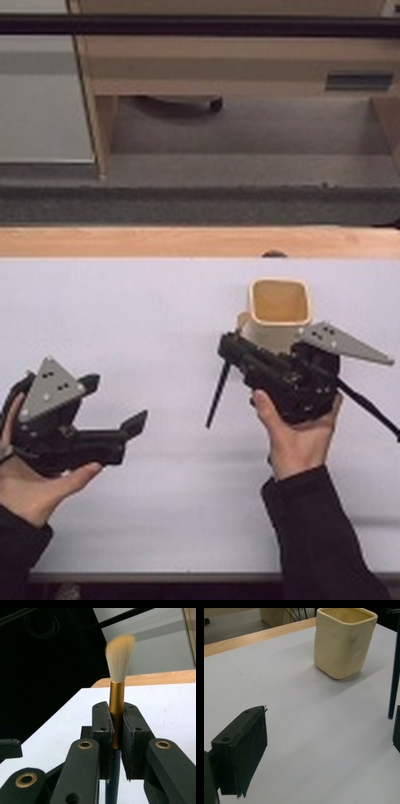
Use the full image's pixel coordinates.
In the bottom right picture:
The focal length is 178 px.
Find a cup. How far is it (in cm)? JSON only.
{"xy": [345, 641], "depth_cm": 27.6}
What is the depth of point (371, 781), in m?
0.210
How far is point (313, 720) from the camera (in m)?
0.269
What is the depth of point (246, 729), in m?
0.074
